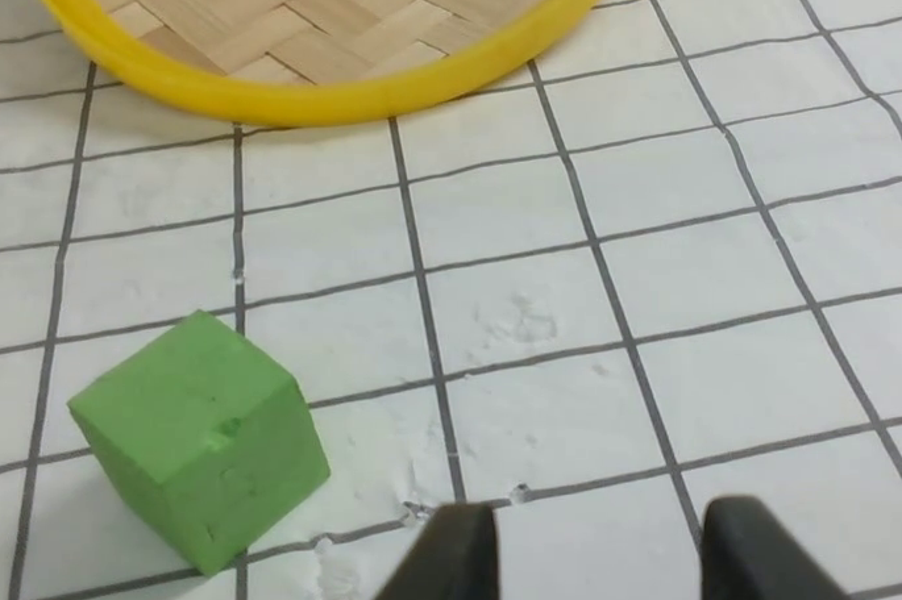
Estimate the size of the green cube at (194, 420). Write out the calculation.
Physical span ~ 4.5 cm
Edges: (138, 350), (276, 524)
Span in pixels = sqrt((276 - 138)**2 + (524 - 350)**2) = 222 px
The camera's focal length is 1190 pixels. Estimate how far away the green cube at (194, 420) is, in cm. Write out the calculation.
Distance = focal length * physical span / span in pixels = 1190 * 4.5 / 222 = 24.1 cm
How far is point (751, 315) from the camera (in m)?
0.290
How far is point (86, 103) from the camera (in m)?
0.380
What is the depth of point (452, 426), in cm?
27.0
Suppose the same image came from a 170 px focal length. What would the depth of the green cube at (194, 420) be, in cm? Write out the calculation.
Distance = focal length * physical span / span in pixels = 170 * 4.5 / 222 = 3.4 cm
